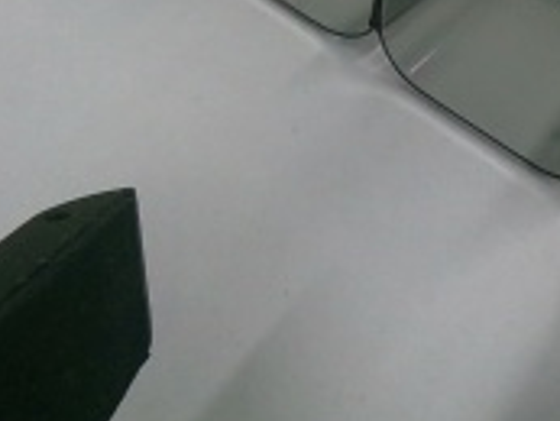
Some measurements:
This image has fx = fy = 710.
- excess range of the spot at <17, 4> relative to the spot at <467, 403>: 0.050 meters
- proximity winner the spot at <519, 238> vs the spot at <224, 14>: The spot at <519, 238>
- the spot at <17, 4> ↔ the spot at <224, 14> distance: 0.047 meters
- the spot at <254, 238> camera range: 0.142 meters
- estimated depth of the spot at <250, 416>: 0.124 meters
